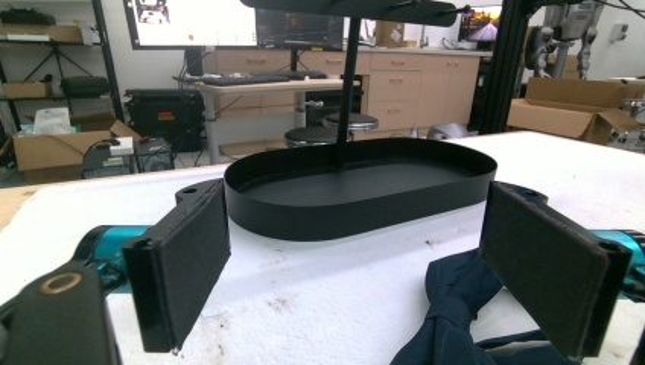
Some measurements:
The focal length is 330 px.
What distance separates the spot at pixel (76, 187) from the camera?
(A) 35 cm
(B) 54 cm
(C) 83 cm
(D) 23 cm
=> A
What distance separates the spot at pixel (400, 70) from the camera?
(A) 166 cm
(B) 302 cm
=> B
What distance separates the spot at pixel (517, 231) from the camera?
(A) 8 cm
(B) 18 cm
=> A
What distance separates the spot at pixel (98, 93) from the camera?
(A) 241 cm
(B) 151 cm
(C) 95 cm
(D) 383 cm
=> A
